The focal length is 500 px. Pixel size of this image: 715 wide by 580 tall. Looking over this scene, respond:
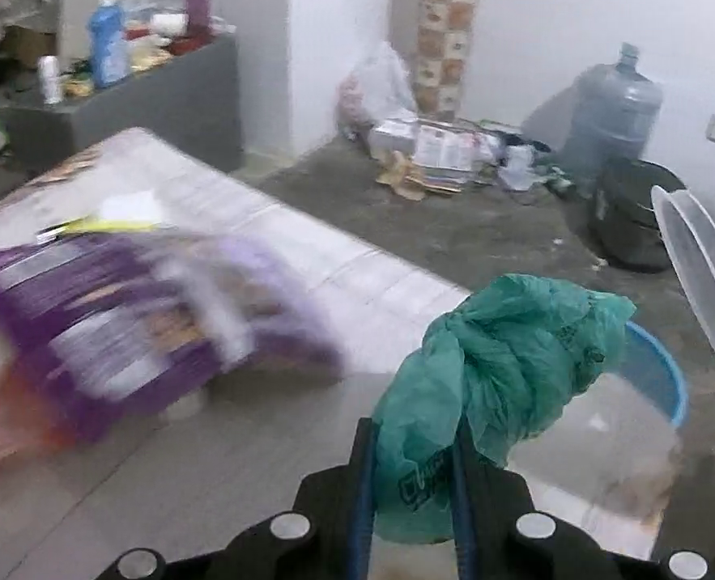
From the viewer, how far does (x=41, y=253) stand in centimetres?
17.3

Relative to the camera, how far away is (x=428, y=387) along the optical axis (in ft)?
0.36

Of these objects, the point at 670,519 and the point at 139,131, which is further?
the point at 670,519

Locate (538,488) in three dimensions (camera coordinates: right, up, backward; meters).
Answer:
(0.084, -0.094, -0.210)

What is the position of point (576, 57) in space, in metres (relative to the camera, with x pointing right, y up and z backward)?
(0.673, 0.755, -1.349)

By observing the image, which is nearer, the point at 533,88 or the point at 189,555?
the point at 189,555

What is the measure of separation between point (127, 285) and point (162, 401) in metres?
0.05

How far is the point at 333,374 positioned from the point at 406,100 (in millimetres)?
1473

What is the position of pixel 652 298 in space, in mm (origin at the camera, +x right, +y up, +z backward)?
(697, -14, -1035)

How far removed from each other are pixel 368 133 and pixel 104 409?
4.931 feet

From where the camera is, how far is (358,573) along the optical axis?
2.77 inches

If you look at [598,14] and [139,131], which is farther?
[598,14]

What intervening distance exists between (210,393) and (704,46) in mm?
1586

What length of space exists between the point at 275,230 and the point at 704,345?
1.02m

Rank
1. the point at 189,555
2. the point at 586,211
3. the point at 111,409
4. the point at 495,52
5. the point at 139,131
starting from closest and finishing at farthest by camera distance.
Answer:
the point at 111,409 → the point at 189,555 → the point at 139,131 → the point at 586,211 → the point at 495,52

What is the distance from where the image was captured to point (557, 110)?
1.50m

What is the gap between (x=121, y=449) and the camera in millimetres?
227

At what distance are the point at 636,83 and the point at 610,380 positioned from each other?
126.8 centimetres

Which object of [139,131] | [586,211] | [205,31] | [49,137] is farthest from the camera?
[586,211]

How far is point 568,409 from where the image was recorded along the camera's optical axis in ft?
0.81

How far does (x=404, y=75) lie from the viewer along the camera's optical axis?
1530mm

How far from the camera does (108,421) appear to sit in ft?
0.44

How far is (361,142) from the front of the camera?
1.58 m
